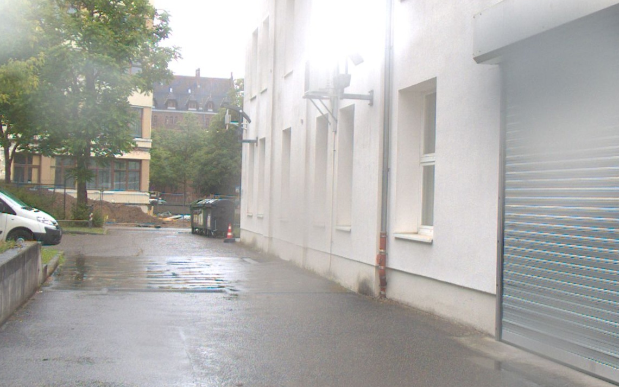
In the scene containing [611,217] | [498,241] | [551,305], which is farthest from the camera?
[498,241]

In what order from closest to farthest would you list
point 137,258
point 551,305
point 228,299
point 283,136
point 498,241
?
1. point 551,305
2. point 498,241
3. point 228,299
4. point 137,258
5. point 283,136

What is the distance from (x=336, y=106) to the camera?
58.6 feet

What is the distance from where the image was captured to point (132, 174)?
2854 inches

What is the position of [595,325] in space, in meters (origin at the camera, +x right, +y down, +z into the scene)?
(2.79, 1.23, 8.65)

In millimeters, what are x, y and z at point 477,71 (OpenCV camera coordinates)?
(2171, -1503, 11452)

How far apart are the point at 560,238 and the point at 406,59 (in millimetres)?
5671

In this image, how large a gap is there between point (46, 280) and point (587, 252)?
10.9 meters

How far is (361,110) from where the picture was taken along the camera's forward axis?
638 inches

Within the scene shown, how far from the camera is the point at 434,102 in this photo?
14719 mm

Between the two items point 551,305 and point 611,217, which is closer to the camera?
point 611,217

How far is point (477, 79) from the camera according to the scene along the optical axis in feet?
37.5

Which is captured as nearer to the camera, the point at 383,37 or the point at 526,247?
the point at 526,247

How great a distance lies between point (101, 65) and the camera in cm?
3795

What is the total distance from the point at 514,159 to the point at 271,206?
14.6 metres

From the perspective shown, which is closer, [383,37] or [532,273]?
[532,273]

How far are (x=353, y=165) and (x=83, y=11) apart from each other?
24.5 meters

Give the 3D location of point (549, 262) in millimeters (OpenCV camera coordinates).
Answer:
(2588, 707, 9536)

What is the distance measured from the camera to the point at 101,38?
38.6 m

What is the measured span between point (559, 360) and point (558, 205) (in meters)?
1.54

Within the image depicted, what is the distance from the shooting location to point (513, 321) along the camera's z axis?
10.3 meters

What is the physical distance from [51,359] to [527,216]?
5403 mm

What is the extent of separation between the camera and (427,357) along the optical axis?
9.31 meters
